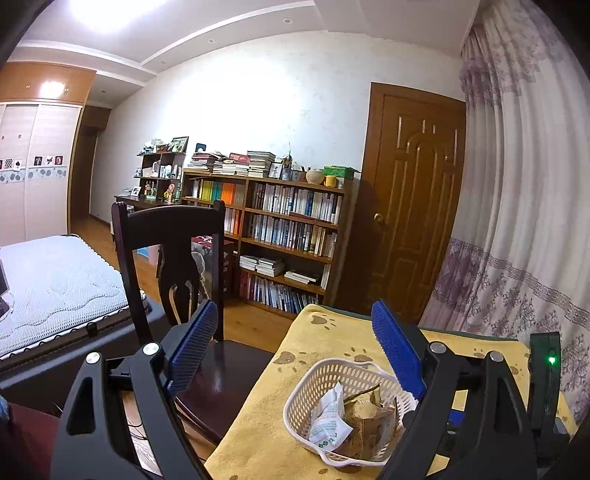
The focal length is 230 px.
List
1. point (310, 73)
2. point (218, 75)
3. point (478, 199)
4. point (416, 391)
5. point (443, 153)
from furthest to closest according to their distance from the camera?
point (218, 75)
point (310, 73)
point (443, 153)
point (478, 199)
point (416, 391)

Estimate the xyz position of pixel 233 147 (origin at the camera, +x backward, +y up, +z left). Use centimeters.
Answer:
(-204.2, 92.2, 57.4)

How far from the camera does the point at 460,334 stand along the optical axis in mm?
494

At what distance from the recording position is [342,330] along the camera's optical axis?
48.5cm

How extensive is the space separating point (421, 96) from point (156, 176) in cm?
289.0

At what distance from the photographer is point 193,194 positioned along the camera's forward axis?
2.124 m

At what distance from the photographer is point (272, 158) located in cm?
172.7

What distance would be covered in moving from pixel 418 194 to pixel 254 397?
5.671 feet

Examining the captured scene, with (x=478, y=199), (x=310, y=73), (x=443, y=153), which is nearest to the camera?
(x=478, y=199)

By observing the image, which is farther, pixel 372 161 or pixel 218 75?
pixel 218 75

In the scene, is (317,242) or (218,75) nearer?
(317,242)

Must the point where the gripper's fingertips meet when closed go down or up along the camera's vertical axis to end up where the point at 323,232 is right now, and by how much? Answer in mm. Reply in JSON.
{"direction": "up", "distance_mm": 108}

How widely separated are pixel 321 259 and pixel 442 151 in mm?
1303

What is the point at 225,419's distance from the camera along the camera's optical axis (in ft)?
1.494

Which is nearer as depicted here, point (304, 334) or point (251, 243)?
point (304, 334)

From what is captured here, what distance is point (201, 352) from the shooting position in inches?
3.45

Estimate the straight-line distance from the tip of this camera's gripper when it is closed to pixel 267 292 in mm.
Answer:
1817

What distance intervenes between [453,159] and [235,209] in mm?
1886

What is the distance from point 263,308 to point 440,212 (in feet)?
5.468

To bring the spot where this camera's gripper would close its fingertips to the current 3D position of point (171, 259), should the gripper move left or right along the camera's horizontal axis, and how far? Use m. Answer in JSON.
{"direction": "left", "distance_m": 0.341}

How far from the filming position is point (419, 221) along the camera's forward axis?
1.558 m

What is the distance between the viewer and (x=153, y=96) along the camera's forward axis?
8.217 ft

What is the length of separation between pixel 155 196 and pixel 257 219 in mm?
1482

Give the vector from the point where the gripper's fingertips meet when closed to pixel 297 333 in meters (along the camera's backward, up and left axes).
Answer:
(-0.328, -0.160, -0.011)

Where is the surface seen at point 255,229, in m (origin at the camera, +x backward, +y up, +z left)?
(-1.889, 0.109, 0.312)

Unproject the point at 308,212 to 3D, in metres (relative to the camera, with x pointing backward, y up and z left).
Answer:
(-1.700, 0.220, -0.119)

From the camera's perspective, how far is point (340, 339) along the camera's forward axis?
1.477ft
